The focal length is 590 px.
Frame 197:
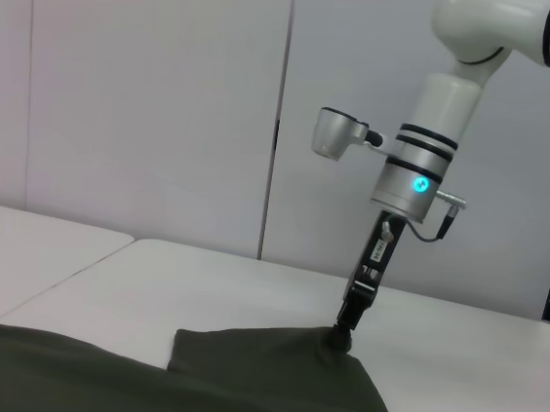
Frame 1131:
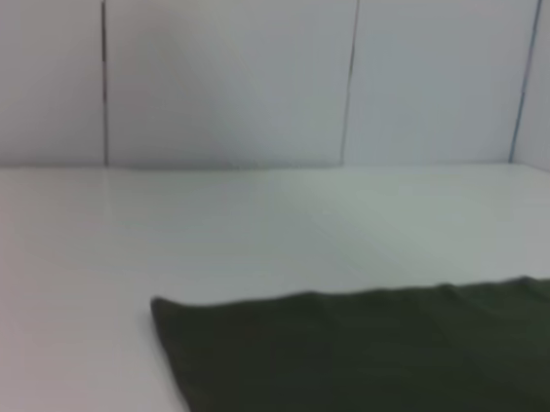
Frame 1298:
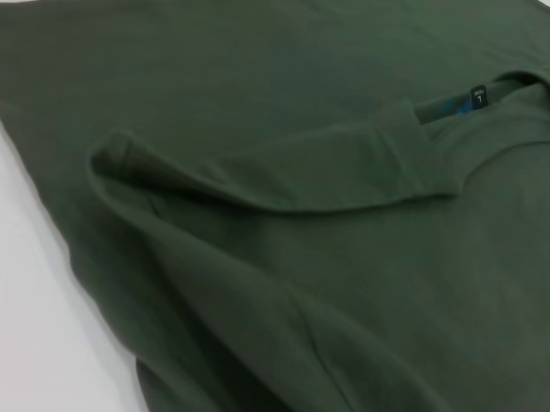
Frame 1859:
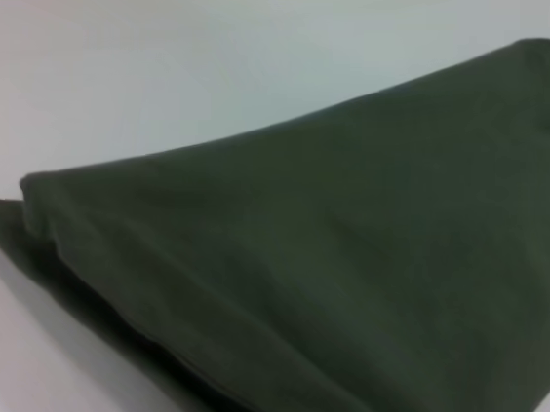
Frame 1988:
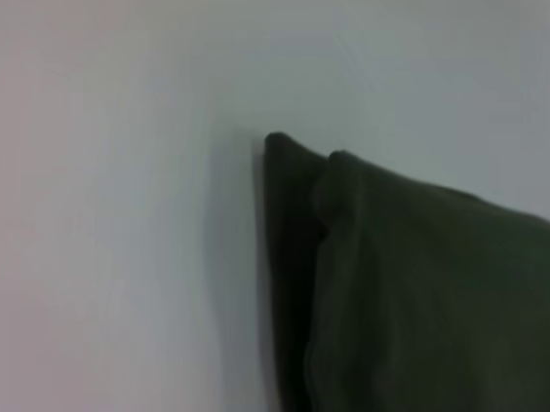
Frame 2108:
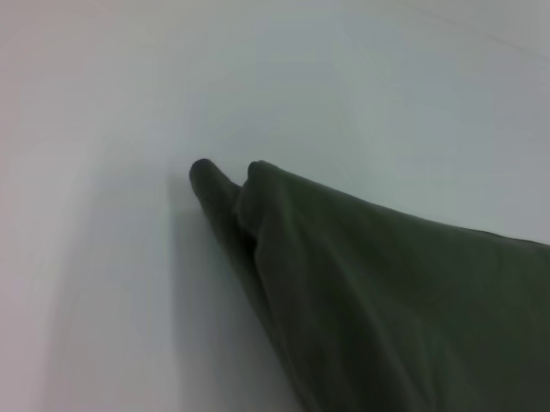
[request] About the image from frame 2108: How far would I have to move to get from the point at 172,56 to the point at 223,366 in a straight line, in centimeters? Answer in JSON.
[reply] {"estimate_cm": 16.2}
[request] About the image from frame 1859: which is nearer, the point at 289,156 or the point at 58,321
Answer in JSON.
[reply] {"estimate": "point at 58,321"}
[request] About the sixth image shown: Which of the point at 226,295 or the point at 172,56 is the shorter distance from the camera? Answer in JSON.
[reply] {"estimate": "point at 226,295"}
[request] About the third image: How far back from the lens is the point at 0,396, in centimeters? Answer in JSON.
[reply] {"estimate_cm": 21.0}
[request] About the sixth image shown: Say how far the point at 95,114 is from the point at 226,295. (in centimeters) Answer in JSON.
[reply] {"estimate_cm": 10.2}
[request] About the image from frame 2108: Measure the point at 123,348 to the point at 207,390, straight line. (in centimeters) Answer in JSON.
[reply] {"estimate_cm": 3.7}
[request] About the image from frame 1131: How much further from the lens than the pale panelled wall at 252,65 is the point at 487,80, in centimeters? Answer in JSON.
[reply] {"estimate_cm": 17.2}
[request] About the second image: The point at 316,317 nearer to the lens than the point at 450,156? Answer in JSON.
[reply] {"estimate": true}
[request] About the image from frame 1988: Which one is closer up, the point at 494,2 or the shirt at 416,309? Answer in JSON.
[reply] {"estimate": "shirt at 416,309"}
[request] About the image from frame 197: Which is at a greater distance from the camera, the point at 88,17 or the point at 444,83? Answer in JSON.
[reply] {"estimate": "point at 88,17"}
